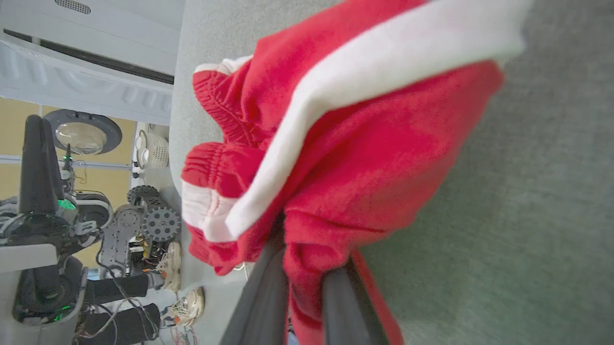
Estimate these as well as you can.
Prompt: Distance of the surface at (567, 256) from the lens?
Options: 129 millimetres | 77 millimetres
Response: 77 millimetres

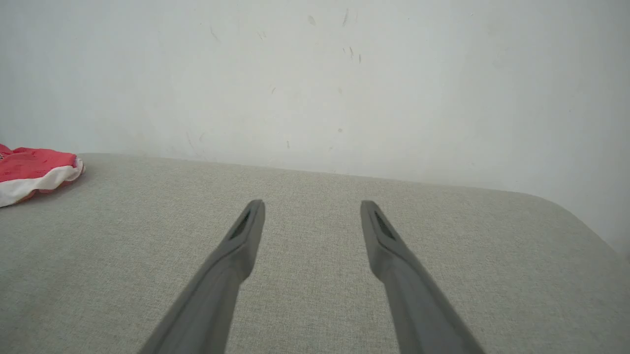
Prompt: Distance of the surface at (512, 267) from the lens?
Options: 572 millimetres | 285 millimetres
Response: 285 millimetres

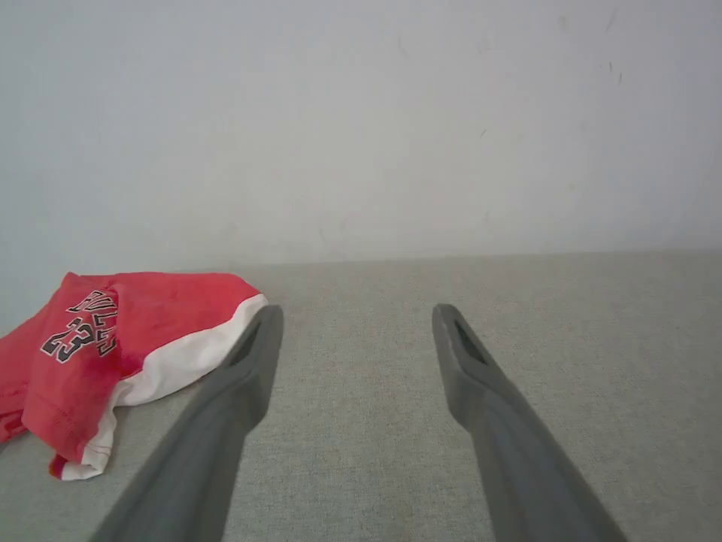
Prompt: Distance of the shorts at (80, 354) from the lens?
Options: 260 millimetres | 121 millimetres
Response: 260 millimetres

